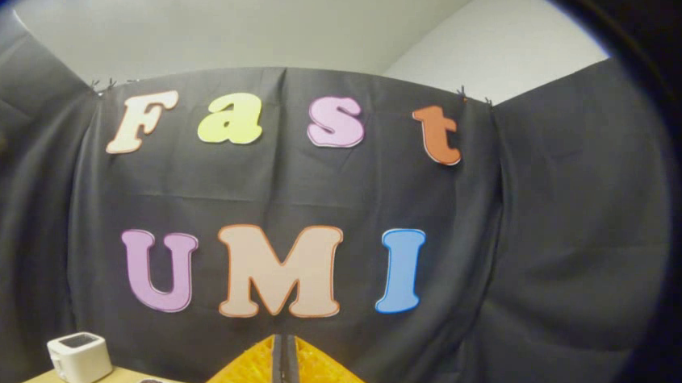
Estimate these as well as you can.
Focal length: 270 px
distance from camera to the surface at (226,247) (centimeters)	67.9
range delta the surface at (374,127) minus the surface at (204,331) (centimeters)	26.0
the surface at (147,228) camera distance (centimeters)	64.1
the surface at (89,209) depth estimate (centimeters)	59.1
the surface at (391,139) camera range (centimeters)	86.4
the surface at (95,117) camera range (centimeters)	67.4
